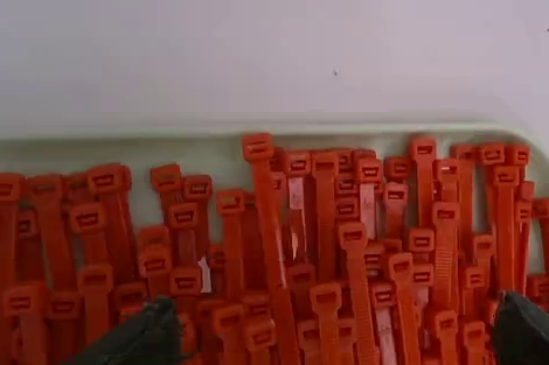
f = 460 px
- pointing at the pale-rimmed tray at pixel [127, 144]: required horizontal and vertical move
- left 0.066 metres / up 0.012 metres
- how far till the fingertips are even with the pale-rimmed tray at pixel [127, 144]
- ~0.060 metres
